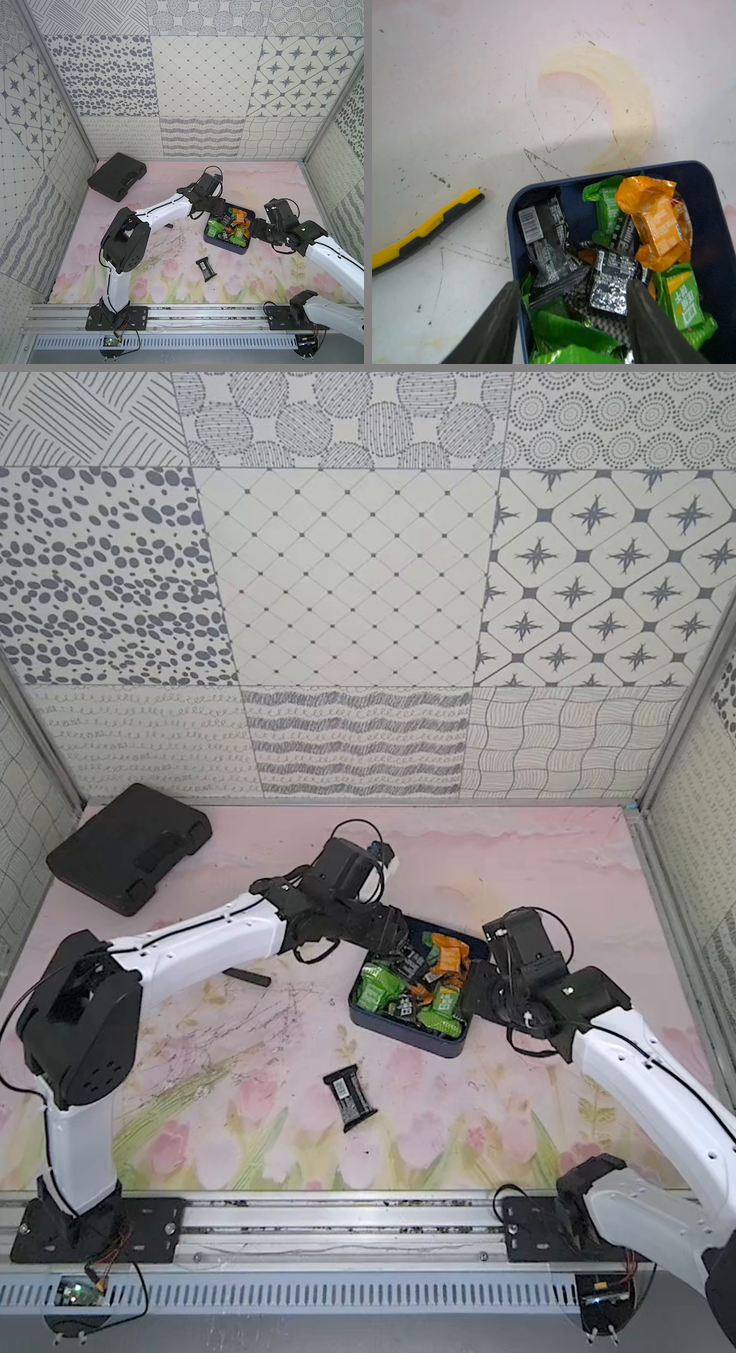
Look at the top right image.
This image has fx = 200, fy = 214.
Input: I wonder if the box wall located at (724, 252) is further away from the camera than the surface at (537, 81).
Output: no
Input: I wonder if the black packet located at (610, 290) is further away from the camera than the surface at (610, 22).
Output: no
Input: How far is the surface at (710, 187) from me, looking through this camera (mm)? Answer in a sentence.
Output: The surface at (710, 187) appears at a camera distance of 178 mm.
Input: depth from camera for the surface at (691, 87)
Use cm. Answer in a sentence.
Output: The distance from the camera to the surface at (691, 87) is 26.6 cm.
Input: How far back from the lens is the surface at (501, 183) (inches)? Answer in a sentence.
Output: Along the camera's viewing axis, the surface at (501, 183) is 7.9 in out.
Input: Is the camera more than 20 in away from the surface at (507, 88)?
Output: no
